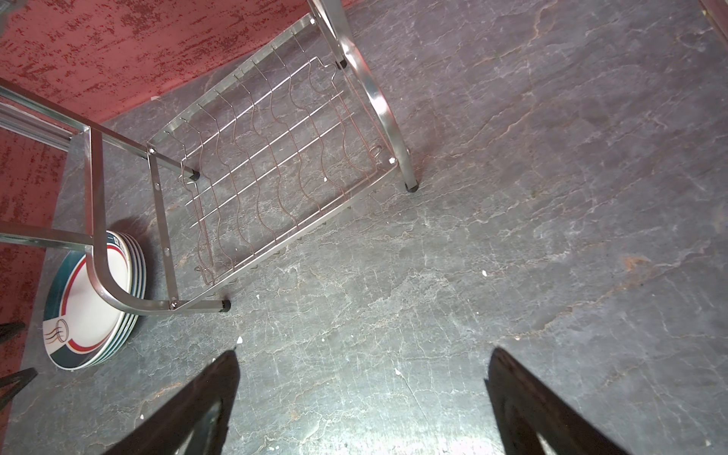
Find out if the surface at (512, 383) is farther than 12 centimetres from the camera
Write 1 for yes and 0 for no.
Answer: 0
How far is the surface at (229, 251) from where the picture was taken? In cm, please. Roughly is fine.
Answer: Maybe 39 centimetres.
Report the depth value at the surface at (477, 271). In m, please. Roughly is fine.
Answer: Somewhere near 0.28 metres.
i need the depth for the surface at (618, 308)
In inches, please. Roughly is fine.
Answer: It's about 9 inches away.
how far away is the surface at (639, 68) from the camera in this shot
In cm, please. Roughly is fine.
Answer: Close to 28 centimetres.
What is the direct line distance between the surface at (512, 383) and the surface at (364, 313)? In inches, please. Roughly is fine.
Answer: Approximately 9 inches.
